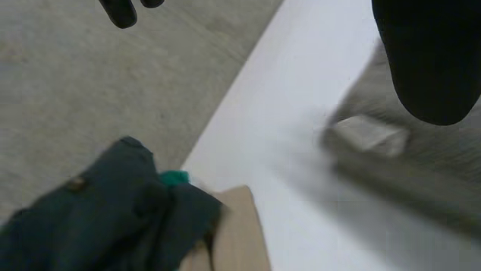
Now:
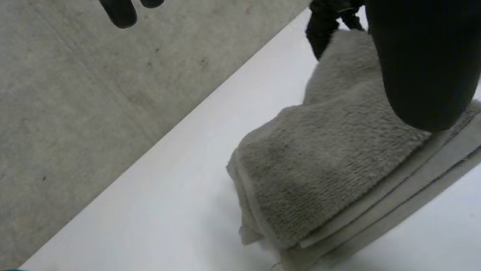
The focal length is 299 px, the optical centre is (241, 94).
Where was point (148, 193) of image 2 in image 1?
[256, 100]
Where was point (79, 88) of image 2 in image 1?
[162, 29]
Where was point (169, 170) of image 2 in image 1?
[269, 75]
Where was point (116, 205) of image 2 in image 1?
[230, 120]
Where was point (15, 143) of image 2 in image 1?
[129, 92]
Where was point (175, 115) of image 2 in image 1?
[255, 32]
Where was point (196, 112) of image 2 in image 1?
[274, 22]
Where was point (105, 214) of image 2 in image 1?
[223, 130]
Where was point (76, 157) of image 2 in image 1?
[180, 92]
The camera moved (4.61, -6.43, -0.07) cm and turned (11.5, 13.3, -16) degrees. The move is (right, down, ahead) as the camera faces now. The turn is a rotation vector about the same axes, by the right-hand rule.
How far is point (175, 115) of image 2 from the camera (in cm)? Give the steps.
Match in image 1: (255, 32)
Lens distortion: small
Without the rotation = (255, 32) rotated by (-11.5, -13.3, 16) degrees = (194, 89)
Disparity in y = 89 − 115 = -26 px
Pixels from centre = 89 − 94 = -5 px
Depth = (focal length × move down − pixels from centre × move ahead) ÷ disparity = (299 × (-6.43) − (-5) × (-0.07)) ÷ (-26) = (-1922.57 − 0.35) ÷ (-26) = -1922.92 ÷ (-26) = 74.0 cm
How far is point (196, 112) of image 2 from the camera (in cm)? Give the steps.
Match in image 1: (274, 22)
Lens distortion: small
Without the rotation = (274, 22) rotated by (-11.5, -13.3, 16) degrees = (215, 85)
Disparity in y = 85 − 112 = -27 px
Pixels from centre = 85 − 94 = -9 px
Depth = (focal length × move down − pixels from centre × move ahead) ÷ disparity = (299 × (-6.43) − (-9) × (-0.07)) ÷ (-27) = (-1922.57 − 0.63) ÷ (-27) = -1923.2 ÷ (-27) = 71.2 cm
